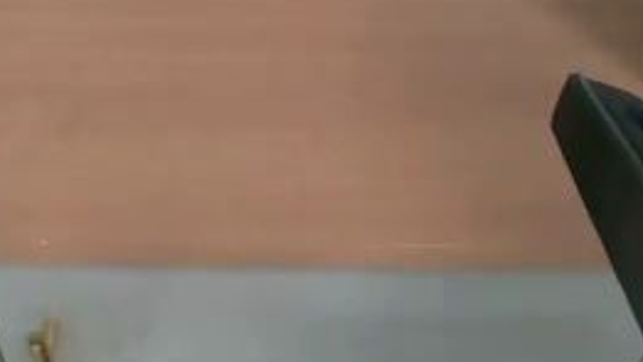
Question: Compared with the spot at pixel (449, 141), is the spot at pixel (385, 18) farther from the camera? Reply YES or NO.
Answer: YES

Question: Taking depth into account, what's the distance between the spot at pixel (385, 18) and the spot at pixel (75, 181)? Answer in a sentence.
Answer: It's about 217 millimetres.

Question: Find the depth of the spot at pixel (144, 195). Answer in a sentence.
Answer: The spot at pixel (144, 195) sits about 377 millimetres away.

Question: What's the depth of the spot at pixel (75, 181) in this frame? Tell me briefly.
Answer: Estimated at 379 millimetres.

Question: The spot at pixel (518, 8) from the spot at pixel (250, 353), distance? Tell me briefly.
Answer: Best guess: 266 millimetres.

Question: What's the distance to the spot at pixel (114, 345) from the camera position? Answer in a sentence.
Answer: I'd estimate 416 millimetres.

